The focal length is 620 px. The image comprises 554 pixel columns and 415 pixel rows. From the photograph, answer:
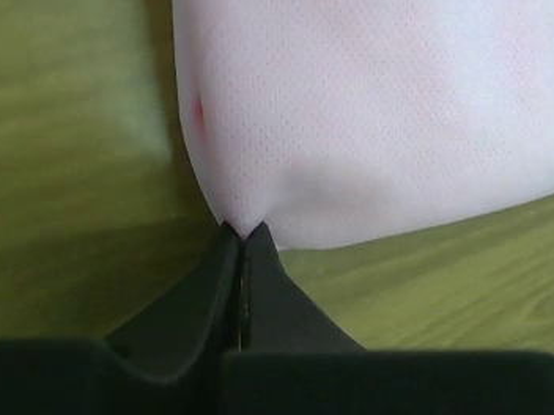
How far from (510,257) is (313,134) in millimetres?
104

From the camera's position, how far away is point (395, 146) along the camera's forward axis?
0.15 m

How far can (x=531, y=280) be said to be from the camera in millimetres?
218

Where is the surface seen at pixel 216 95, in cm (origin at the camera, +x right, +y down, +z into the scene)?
(-1.3, -2.4, 12.7)

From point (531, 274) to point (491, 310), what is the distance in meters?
0.02

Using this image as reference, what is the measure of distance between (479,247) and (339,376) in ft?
0.58

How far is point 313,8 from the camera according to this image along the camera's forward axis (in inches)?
5.16

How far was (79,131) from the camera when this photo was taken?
4.96 inches

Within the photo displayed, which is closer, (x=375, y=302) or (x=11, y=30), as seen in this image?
(x=11, y=30)

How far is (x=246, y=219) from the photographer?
0.14 meters

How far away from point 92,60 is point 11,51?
0.01 meters

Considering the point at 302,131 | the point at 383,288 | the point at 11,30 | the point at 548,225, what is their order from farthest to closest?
the point at 548,225 > the point at 383,288 > the point at 302,131 > the point at 11,30

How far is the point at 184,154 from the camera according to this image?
13.9 centimetres

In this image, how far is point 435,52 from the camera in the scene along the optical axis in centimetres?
14.8

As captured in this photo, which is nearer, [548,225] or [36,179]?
[36,179]

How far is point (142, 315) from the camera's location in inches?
3.60

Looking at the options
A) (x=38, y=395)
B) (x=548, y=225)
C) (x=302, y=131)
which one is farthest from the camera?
(x=548, y=225)

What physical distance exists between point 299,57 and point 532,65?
73 millimetres

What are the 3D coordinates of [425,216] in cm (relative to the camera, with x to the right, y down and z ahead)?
(4.0, 0.2, 16.5)

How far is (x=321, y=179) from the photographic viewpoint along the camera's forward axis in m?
0.14

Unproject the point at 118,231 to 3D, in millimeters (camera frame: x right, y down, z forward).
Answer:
(-35, 5, 138)

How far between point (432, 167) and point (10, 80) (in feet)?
0.33

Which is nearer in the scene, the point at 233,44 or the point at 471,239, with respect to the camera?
the point at 233,44
